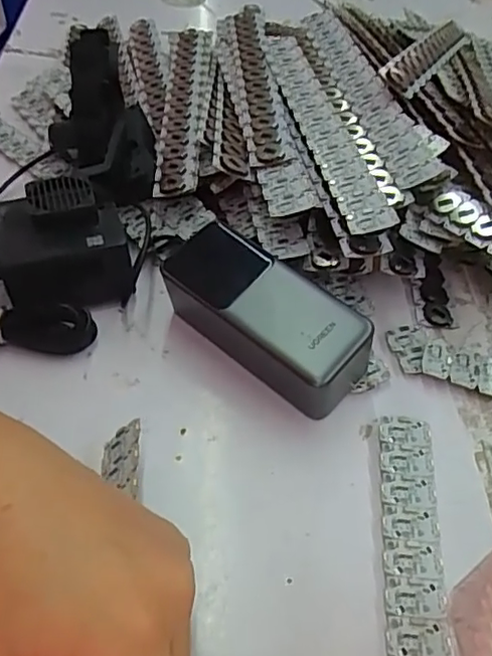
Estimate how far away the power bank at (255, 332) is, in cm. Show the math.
Endpoints: (179, 245), (357, 382)
Actual size ≈ 13.6 cm
Apparent size = sqrt((357 - 179)^2 + (382 - 245)^2) = 225 px
Focal length ≈ 580 px
Depth = focal length * actual size / apparent size = 580 * 13.6 / 225 = 35.1 cm
